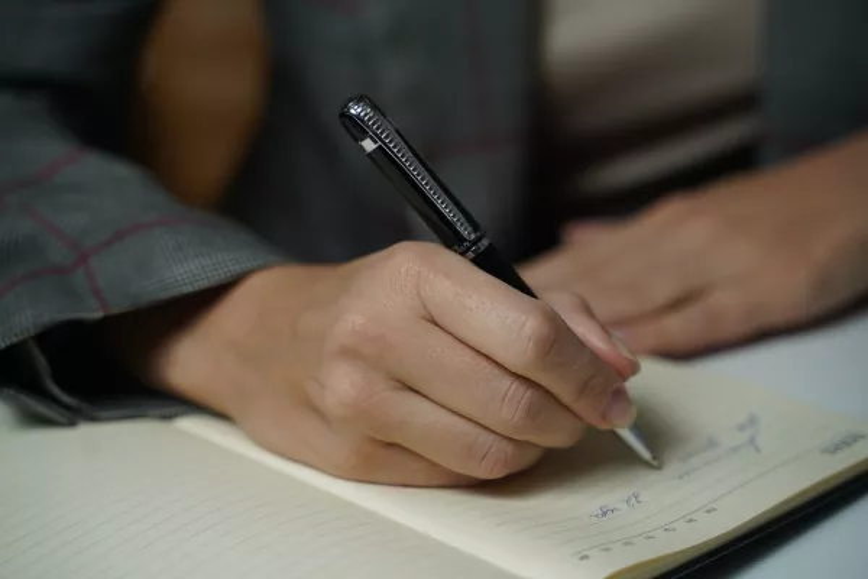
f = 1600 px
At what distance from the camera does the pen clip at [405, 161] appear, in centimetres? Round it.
42 centimetres

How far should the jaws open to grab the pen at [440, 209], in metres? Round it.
0.01 metres

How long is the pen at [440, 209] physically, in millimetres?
126 millimetres

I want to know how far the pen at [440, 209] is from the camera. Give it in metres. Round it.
0.42 metres

